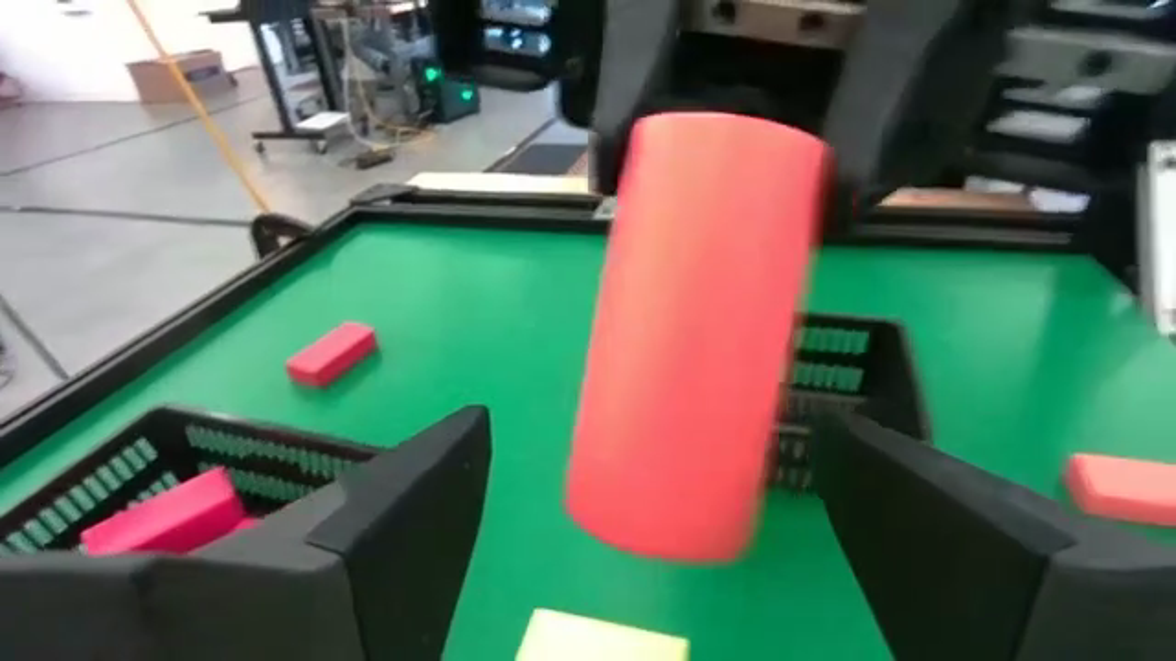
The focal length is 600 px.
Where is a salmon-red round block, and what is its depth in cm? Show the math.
Position in the image: (699, 333)
Endpoints: (649, 554), (739, 113)
Apparent span = √((739 - 649)² + (554 - 113)²) = 450 px
True span ≈ 6.8 cm
Depth = focal length × true span / apparent span = 600 × 6.8 / 450 = 9.1 cm
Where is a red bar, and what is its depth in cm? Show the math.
Position in the image: (331, 351)
Endpoints: (294, 381), (372, 329)
Apparent span = √((372 - 294)² + (381 - 329)²) = 94 px
True span ≈ 6.6 cm
Depth = focal length × true span / apparent span = 600 × 6.6 / 94 = 42.1 cm
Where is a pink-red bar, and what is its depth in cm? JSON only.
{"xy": [164, 515], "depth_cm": 29.0}
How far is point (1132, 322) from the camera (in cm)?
43.3
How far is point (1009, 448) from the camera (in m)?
0.338
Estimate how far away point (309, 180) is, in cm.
374.6
